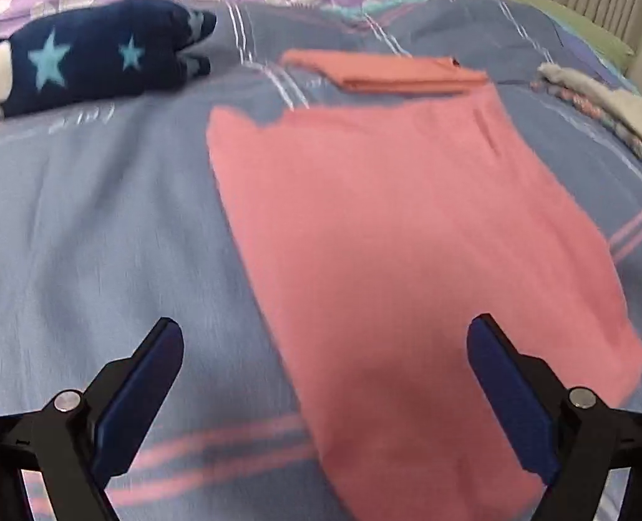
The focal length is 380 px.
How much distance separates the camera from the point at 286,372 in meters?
0.161

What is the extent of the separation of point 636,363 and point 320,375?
18.9 cm

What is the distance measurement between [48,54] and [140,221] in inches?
8.80

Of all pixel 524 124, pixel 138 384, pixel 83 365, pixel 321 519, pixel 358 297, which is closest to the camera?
pixel 138 384

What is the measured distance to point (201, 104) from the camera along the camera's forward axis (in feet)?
0.967

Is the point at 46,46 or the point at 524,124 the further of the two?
the point at 524,124

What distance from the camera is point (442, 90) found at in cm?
36.1

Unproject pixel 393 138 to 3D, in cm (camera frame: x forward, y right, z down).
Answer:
(26.9, 5.4, -8.9)

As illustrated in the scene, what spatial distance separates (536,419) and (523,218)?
18.1 centimetres

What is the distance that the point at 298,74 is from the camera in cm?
35.6

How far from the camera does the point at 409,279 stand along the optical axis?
0.191 metres

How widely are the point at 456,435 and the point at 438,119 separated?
0.790 feet

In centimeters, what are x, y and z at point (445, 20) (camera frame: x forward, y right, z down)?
(63.6, 25.2, -47.7)

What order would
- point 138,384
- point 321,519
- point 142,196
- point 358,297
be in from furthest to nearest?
point 142,196 > point 358,297 > point 321,519 > point 138,384

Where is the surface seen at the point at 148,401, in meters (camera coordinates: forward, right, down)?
(0.088, -0.044, 0.037)

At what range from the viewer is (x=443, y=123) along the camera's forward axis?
0.938ft

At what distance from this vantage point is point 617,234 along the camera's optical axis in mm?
247

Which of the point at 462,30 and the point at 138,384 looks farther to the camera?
the point at 462,30

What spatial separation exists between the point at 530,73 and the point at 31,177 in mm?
733

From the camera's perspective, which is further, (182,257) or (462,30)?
(462,30)

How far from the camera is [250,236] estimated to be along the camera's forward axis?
0.679ft

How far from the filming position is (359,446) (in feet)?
0.456

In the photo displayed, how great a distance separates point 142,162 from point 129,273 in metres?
0.095
